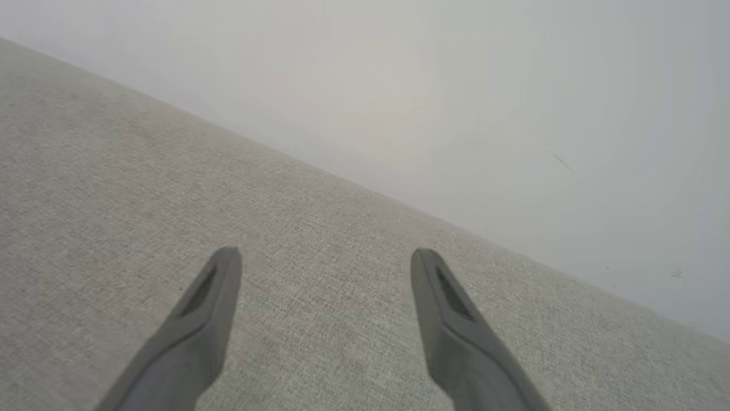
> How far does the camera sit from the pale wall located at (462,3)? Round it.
Approximately 37 centimetres.
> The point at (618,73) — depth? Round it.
Approximately 36 centimetres.
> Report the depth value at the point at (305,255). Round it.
Approximately 22 centimetres.
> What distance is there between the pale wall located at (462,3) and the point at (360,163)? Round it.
Approximately 19 centimetres.
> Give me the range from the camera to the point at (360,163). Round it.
Approximately 47 centimetres.
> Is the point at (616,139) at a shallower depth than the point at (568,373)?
No.
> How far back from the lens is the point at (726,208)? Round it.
Approximately 39 centimetres.
